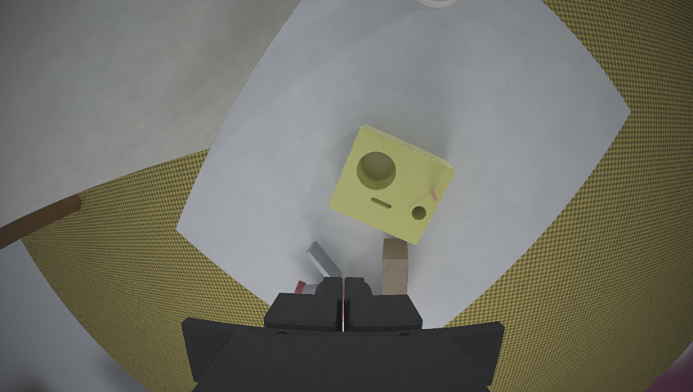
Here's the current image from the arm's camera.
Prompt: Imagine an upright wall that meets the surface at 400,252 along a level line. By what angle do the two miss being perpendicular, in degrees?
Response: about 90 deg

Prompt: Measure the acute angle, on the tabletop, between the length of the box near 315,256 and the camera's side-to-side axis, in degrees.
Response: about 53 deg

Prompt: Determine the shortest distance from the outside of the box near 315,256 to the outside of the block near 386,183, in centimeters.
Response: about 10 cm

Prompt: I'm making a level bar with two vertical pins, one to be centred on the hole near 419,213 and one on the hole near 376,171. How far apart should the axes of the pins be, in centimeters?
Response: about 8 cm

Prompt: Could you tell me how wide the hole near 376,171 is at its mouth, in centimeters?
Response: about 5 cm

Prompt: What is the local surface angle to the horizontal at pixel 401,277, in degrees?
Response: about 0 deg

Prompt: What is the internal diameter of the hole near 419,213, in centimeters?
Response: about 2 cm

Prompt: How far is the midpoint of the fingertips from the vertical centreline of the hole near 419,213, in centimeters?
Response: about 8 cm

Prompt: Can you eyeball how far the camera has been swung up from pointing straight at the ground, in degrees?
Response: about 20 deg

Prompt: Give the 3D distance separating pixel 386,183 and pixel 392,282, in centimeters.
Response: about 16 cm

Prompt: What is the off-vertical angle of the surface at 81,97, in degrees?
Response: about 0 deg

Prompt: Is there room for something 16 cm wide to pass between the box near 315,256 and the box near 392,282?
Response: no

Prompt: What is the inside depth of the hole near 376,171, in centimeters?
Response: about 6 cm

